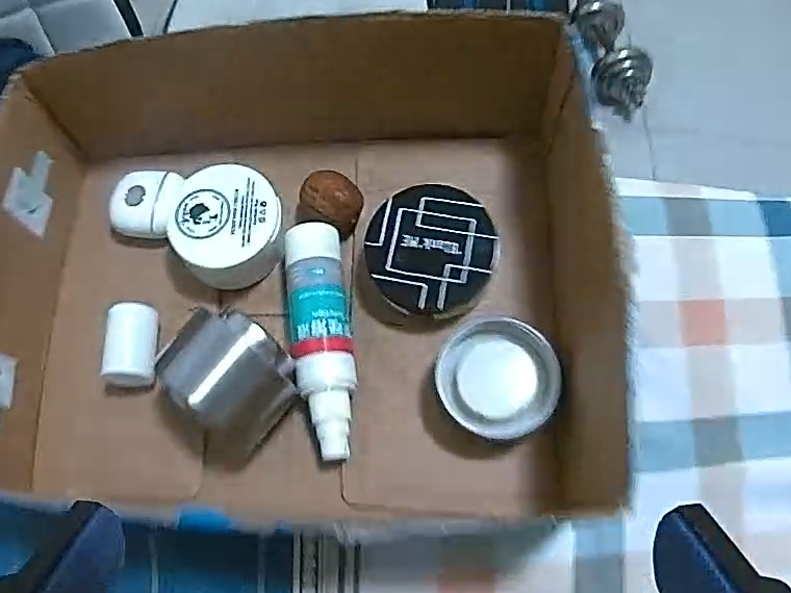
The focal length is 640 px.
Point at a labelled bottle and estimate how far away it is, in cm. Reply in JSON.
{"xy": [319, 306], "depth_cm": 33.2}
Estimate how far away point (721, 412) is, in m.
0.326
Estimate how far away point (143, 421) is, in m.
0.346
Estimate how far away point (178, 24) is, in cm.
85.1
